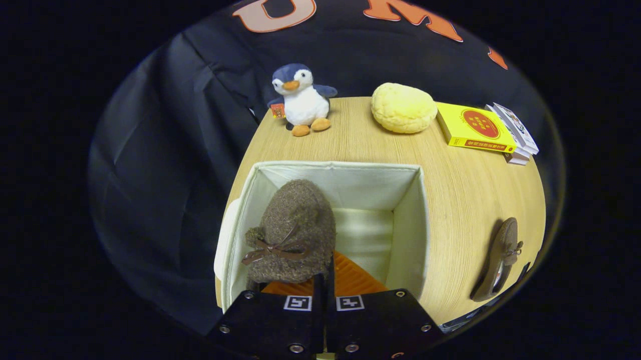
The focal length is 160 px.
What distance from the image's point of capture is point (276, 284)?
0.270ft

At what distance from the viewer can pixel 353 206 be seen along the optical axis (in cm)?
27.4

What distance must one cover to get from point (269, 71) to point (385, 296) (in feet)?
2.605

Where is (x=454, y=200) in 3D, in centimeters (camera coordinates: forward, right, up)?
(27.0, 27.6, -3.4)

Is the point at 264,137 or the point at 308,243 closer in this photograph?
the point at 308,243

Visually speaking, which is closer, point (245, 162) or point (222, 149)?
point (245, 162)

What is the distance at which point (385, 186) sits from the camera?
7.37 inches

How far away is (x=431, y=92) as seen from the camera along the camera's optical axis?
40.8cm

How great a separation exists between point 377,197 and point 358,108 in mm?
358

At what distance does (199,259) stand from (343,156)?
0.737 m

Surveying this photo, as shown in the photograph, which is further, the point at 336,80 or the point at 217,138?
the point at 217,138

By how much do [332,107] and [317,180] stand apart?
0.385 meters

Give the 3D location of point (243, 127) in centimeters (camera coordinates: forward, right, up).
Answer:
(71.1, -41.7, 34.3)

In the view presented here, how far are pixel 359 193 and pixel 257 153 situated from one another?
37.2cm

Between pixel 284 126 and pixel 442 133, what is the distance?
0.466 m

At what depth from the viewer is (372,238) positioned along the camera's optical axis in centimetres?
26.4

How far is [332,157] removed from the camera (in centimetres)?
38.2

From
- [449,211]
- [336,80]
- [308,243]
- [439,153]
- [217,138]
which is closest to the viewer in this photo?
[308,243]

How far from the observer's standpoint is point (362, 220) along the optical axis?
11.02 inches

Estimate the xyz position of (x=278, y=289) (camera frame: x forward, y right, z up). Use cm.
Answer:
(7.7, -2.8, -7.1)

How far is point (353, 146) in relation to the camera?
38.1 cm

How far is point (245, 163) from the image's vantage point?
1.512 feet

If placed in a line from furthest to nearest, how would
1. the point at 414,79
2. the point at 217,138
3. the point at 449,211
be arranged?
the point at 217,138 > the point at 414,79 > the point at 449,211
